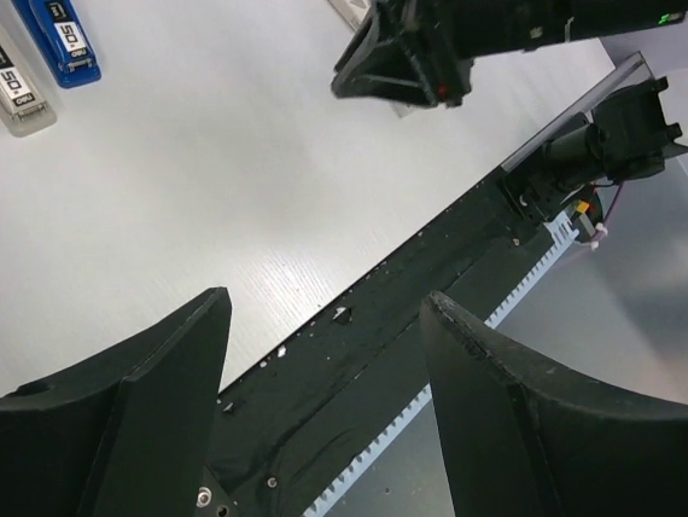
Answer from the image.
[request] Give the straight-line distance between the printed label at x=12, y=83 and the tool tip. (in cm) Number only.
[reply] 28.5
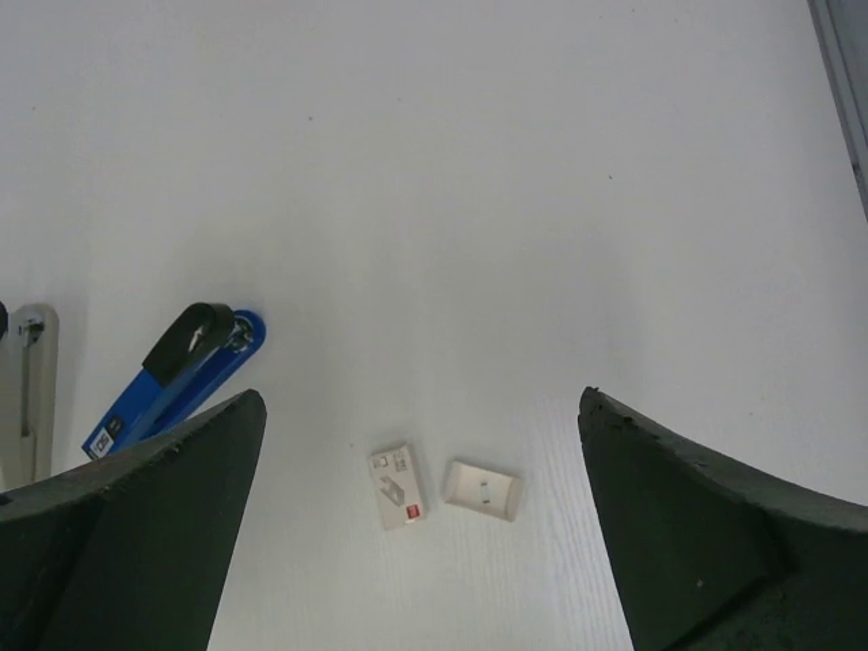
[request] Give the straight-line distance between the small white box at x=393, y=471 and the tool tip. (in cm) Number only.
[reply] 24.5
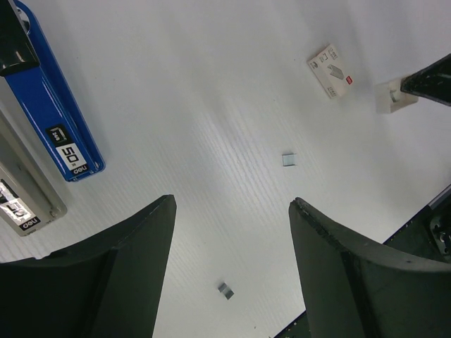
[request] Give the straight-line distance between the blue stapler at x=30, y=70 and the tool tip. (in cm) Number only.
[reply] 16.3
